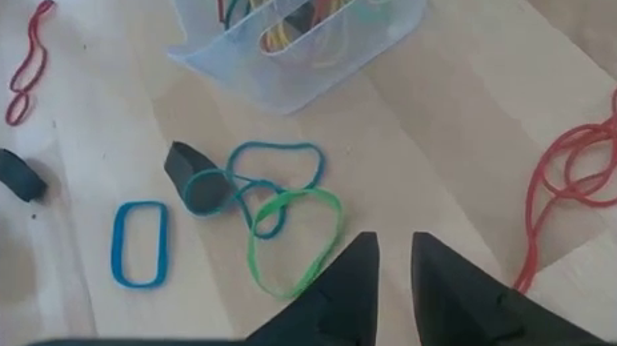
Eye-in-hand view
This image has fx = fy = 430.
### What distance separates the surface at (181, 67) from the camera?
34.0 centimeters

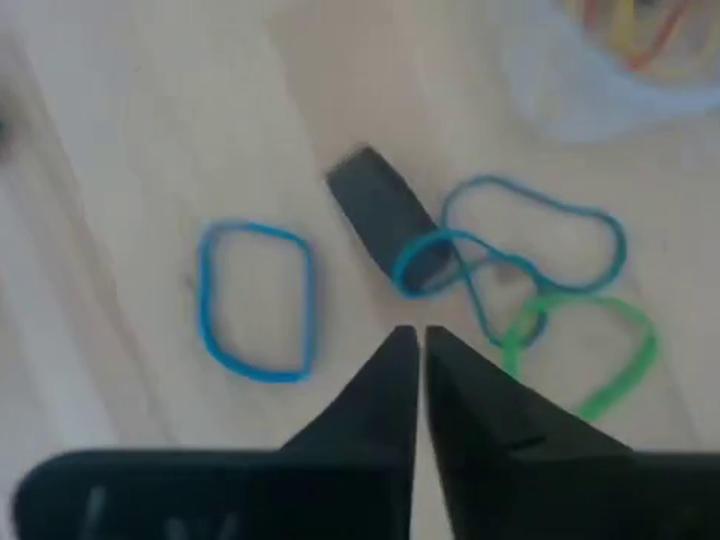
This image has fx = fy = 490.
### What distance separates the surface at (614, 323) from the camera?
17.8 centimeters

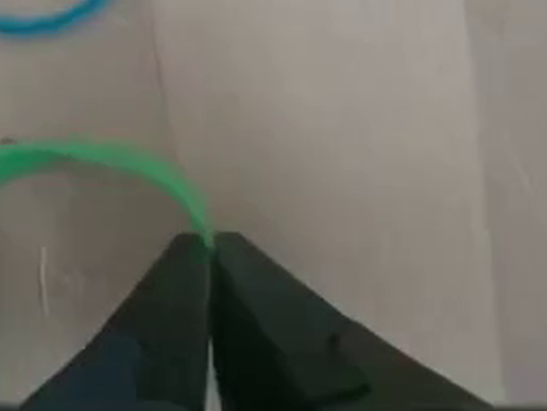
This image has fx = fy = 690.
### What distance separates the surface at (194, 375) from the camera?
6.6 centimeters

